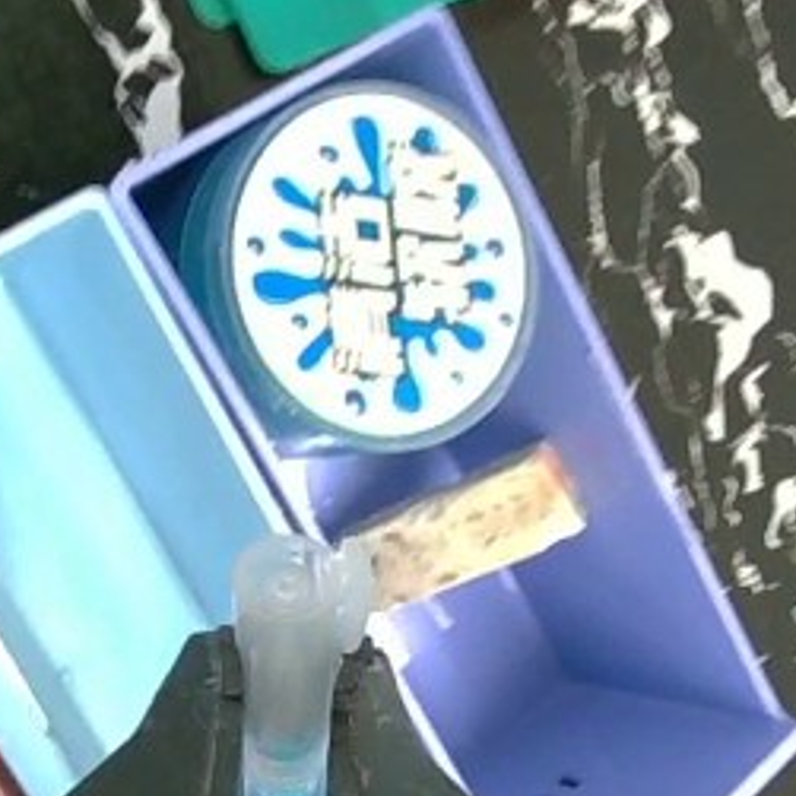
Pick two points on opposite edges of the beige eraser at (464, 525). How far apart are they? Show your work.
Real span ≈ 2.1 cm
Opposite edges: (449, 491), (487, 574)
Span in pixels = √((487 - 449)² + (574 - 491)²) = 91 px
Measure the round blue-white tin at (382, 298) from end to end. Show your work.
Real span ≈ 6.3 cm
Opposite edges: (280, 116), (458, 434)
Span in pixels = √((458 - 280)² + (434 - 116)²) = 364 px
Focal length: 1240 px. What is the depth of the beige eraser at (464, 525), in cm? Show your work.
Depth = focal length × real span / span in pixels = 1240 × 2.1 / 91 = 28.6 cm
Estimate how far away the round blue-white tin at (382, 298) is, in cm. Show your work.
Depth = focal length × real span / span in pixels = 1240 × 6.3 / 364 = 21.5 cm
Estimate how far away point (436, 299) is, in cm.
22.1
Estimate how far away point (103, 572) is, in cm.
26.9
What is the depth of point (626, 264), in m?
0.329
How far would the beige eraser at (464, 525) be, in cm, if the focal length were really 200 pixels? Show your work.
Depth = focal length × real span / span in pixels = 200 × 2.1 / 91 = 4.6 cm
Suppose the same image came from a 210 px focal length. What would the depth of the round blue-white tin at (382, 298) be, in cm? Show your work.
Depth = focal length × real span / span in pixels = 210 × 6.3 / 364 = 3.6 cm
